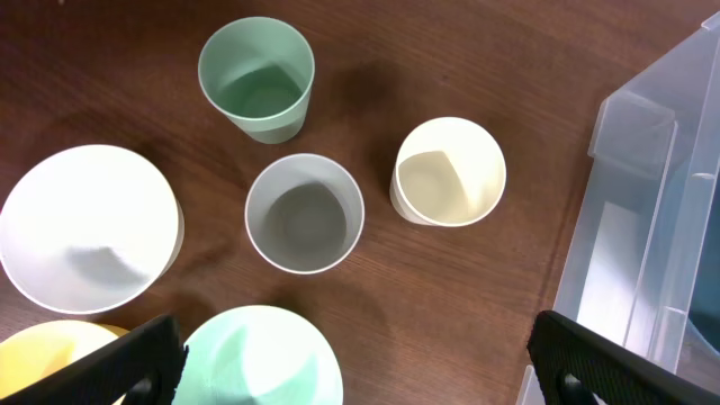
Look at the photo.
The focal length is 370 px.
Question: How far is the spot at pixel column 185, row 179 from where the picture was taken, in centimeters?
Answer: Around 31.4 cm.

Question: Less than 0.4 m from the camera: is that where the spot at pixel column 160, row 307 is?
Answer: Yes.

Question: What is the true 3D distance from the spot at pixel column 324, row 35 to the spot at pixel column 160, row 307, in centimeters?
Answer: Around 28.2 cm.

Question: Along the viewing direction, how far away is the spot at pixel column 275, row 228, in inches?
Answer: Around 11.8 in.

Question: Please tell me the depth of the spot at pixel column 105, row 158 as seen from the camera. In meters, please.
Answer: Around 0.273 m.

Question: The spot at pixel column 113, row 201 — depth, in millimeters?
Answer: Around 300 mm.

